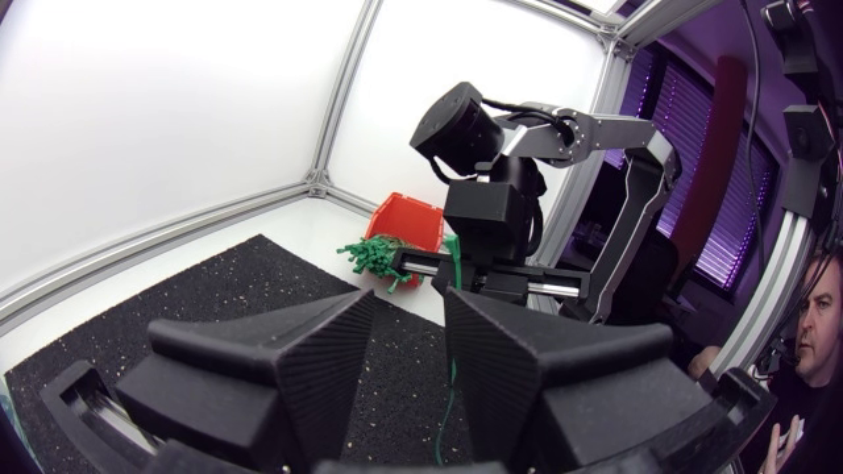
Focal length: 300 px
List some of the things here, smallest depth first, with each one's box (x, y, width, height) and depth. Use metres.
black speckled mat: [5, 236, 465, 238]; 0.331 m
red plastic bin: [365, 192, 79, 95]; 0.760 m

